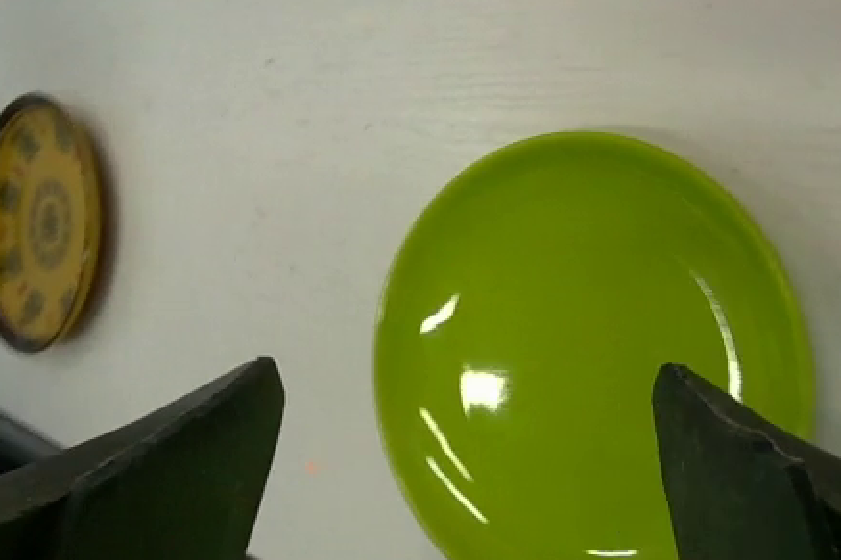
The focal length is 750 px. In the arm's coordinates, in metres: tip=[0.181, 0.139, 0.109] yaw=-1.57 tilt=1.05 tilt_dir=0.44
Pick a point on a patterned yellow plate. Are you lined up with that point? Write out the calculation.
Patterned yellow plate: at (33, 227)
Going straight down, the gripper lands at: (654, 359)
Offset right in the picture ≈ -0.405 m
Offset up in the picture ≈ 0.062 m
Picture right, in the arm's axes = (cos(yaw), sin(yaw)) = (cos(-1.57), sin(-1.57)) = (0.001, -1.000)
Picture up, in the arm's axes = (-sin(yaw), cos(yaw)) = (1.000, 0.001)
Move = offset right × picture right + offset up × picture up = -0.405 × (0.001, -1.000) + 0.062 × (1.000, 0.001) = (0.062, 0.405) m
New position = tip + move = (0.181, 0.139) + (0.062, 0.405) = (0.243, 0.544) m
Length of the move = √(0.062² + 0.405²) = 0.410 m
Lined up (within 0.02 m)? 0.410 ≥ 0.02, so no
